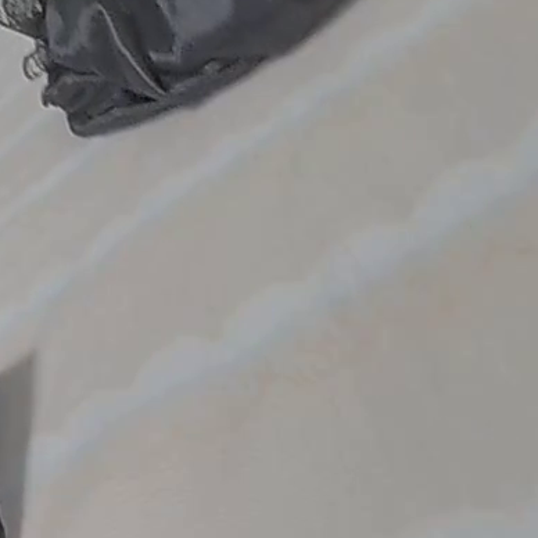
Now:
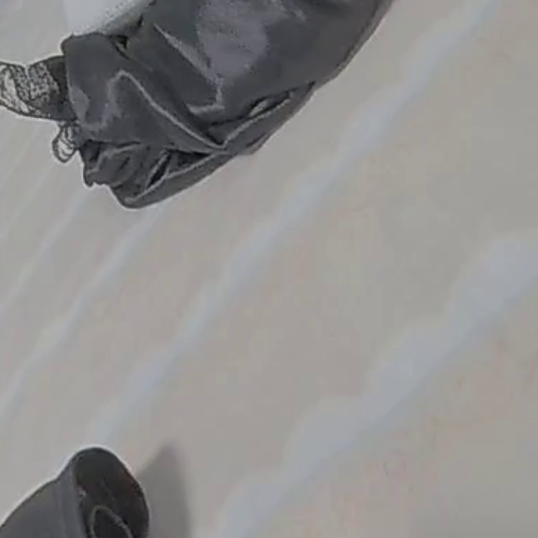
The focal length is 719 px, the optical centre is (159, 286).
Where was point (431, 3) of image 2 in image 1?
[388, 9]
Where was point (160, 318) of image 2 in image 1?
[71, 239]
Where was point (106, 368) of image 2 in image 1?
[12, 275]
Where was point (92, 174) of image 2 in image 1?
[50, 94]
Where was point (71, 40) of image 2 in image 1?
out of view
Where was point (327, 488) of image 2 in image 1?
[164, 415]
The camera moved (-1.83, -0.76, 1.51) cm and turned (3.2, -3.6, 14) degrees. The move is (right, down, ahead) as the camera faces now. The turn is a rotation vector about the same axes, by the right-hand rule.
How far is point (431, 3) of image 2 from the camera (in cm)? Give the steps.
In image 1: (388, 9)
Lens distortion: too large to triangulate
Estimated depth ~ 20.7 cm
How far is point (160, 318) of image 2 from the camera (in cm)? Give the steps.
In image 1: (71, 239)
Lens distortion: small
Without the rotation = (71, 239) rotated by (-3.2, 3.6, -14) degrees = (112, 296)
Parallax in x = 112 - 160 = -48 px
Pixels from centre = 112 - 159 = -47 px
Depth = (focal length * move right - pixels from centre * move ahead) / parallax = (719 * (-1.83) - (-47) * 1.51) / (-48) = (-1315.77 - (-70.97)) / (-48) = -1244.8 / (-48) = 25.9 cm
